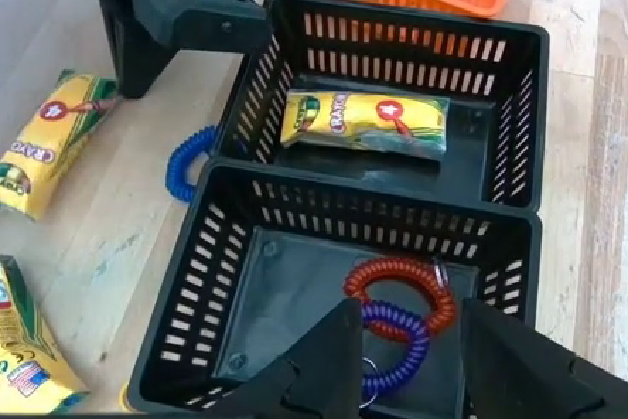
Suppose I flip the picture like a mirror. Where does the purple coil at (382,382) land relative to the yellow pack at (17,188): right or left?
Left.
If the image is covered over from the bottom upward, is the yellow pack hidden before the purple coil at (382,382)?
No.
If the camera image is displayed rotated a half-turn, which side, right or left, would the purple coil at (382,382) be on relative to the yellow pack?
Left.
